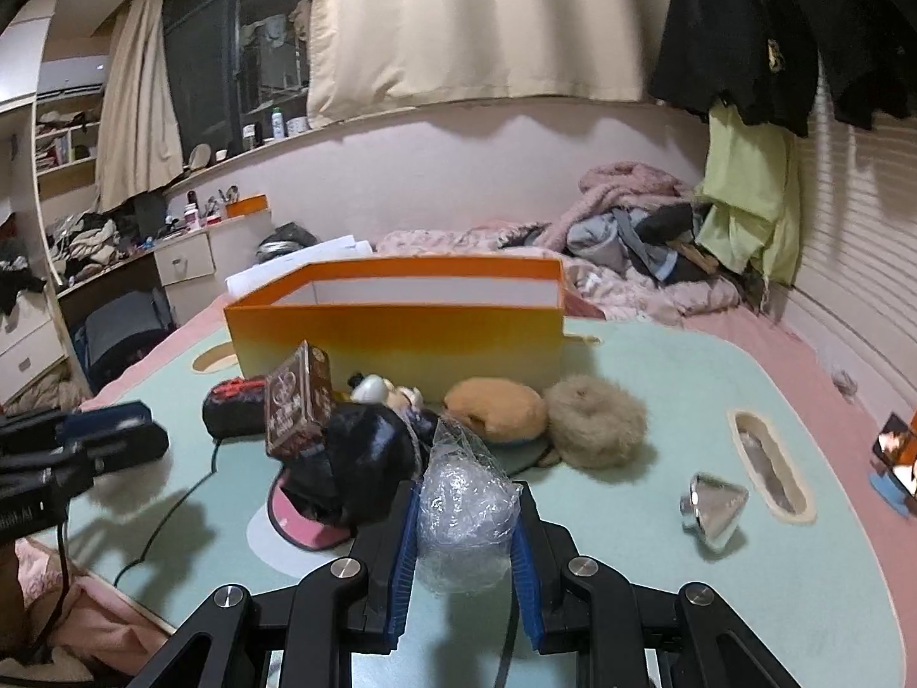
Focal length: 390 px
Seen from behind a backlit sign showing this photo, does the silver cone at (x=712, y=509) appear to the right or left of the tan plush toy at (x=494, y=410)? Left
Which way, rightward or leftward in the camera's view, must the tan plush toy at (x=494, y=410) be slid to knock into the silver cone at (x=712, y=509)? Rightward
